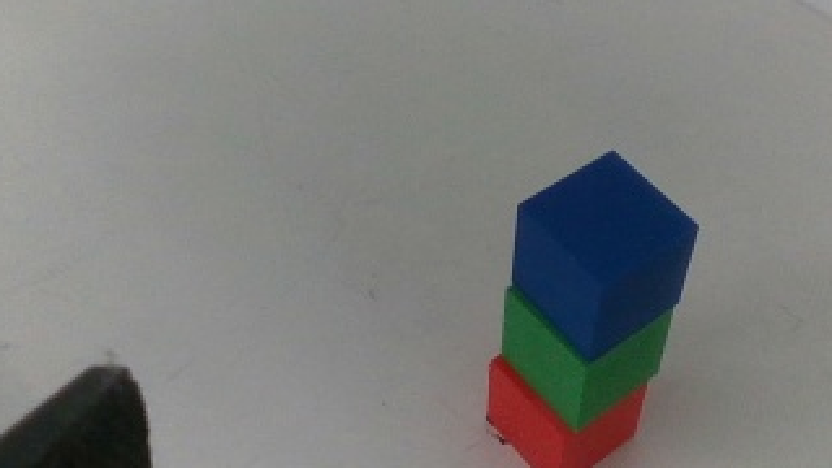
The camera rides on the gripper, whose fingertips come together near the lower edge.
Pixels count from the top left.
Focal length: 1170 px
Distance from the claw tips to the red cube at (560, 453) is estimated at 406 mm.
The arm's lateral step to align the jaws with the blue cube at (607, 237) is 53 mm to the right.
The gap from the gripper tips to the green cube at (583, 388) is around 359 mm.
